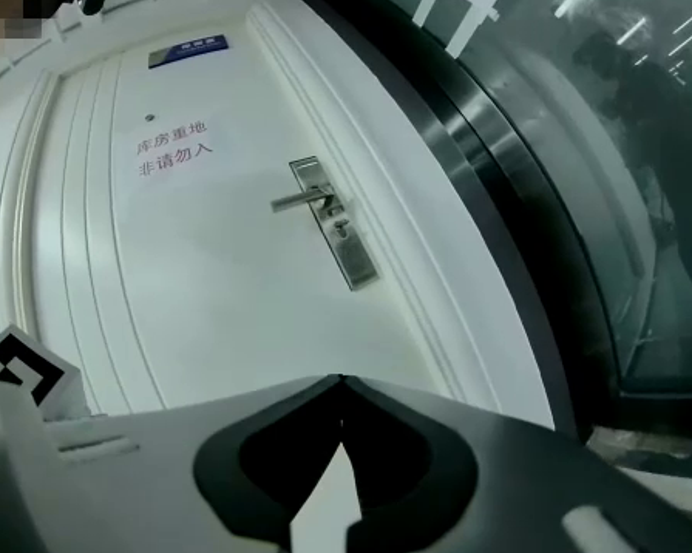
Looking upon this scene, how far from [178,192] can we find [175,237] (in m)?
0.106

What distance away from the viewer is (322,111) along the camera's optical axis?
51.6 centimetres

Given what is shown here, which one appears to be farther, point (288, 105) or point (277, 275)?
point (288, 105)

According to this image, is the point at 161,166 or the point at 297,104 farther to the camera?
the point at 297,104

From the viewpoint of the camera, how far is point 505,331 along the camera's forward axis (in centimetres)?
51.3

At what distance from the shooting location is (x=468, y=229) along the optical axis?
1.801 ft

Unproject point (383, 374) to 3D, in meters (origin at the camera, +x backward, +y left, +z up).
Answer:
(-0.459, -0.077, -0.202)

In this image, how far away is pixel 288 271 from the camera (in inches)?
18.25

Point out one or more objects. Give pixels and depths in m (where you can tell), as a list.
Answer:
- lock plate (332,224): 0.497 m
- blue plaque (189,51)

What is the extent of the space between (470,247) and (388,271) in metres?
0.230

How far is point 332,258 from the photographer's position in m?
0.492

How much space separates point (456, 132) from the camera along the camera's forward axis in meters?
0.552

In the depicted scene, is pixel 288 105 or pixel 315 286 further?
pixel 288 105

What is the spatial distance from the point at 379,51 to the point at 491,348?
944 millimetres

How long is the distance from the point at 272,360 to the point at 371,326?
20.5 centimetres

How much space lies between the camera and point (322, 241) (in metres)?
0.494

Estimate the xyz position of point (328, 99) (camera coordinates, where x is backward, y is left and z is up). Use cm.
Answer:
(-52.4, 5.1, 47.0)

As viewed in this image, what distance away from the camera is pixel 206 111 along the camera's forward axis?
480 millimetres
